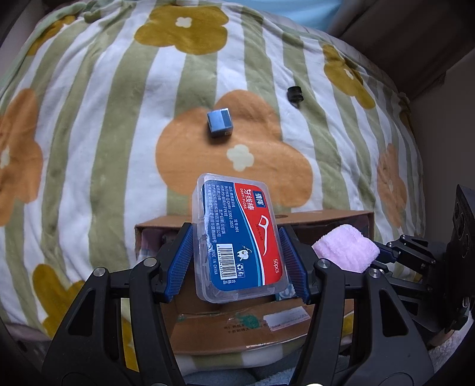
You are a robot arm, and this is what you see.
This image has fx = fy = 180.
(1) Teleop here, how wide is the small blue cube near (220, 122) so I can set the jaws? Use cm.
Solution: I'd say 4.4 cm.
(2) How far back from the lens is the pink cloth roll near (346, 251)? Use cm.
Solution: I'd estimate 13.9 cm.
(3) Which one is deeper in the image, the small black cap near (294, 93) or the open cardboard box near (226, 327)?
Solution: I'd go with the small black cap.
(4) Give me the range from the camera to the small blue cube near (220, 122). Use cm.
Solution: I'd say 30.6 cm.
